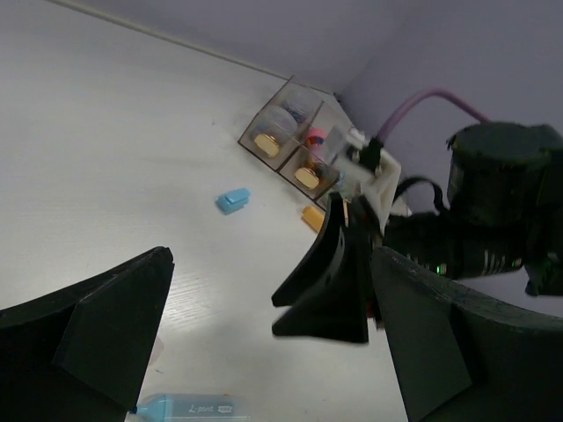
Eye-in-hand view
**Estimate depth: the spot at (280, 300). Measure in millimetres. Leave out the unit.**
320

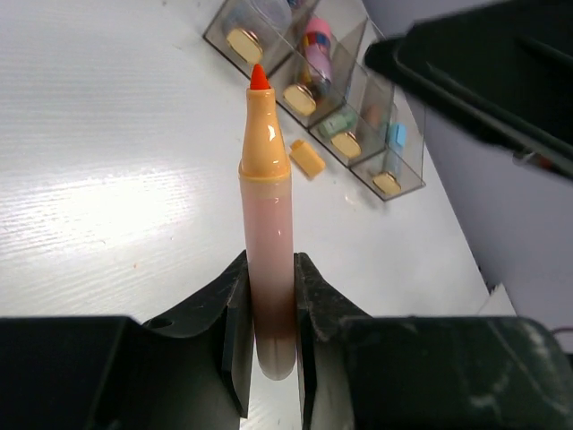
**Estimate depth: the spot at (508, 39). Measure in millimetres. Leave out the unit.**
109

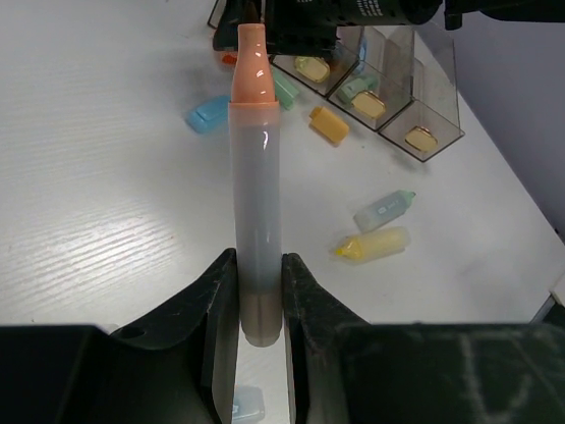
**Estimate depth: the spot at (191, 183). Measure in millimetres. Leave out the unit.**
332

